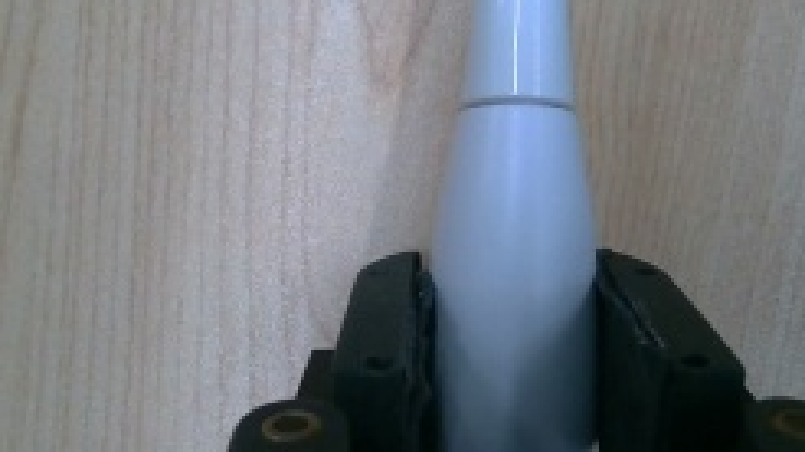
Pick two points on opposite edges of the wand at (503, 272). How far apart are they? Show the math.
True size ≈ 2.0 cm
Endpoints: (430, 269), (594, 276)
Size in pixels = sqrt((594 - 430)^2 + (276 - 269)^2) = 164 px
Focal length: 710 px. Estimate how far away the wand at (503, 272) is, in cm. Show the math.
Depth = focal length * true size / size in pixels = 710 * 2.0 / 164 = 8.7 cm
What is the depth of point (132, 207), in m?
0.110
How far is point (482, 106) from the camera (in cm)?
8.5
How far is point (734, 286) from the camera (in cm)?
11.0
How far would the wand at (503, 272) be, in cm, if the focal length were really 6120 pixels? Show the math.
Depth = focal length * true size / size in pixels = 6120 * 2.0 / 164 = 74.6 cm
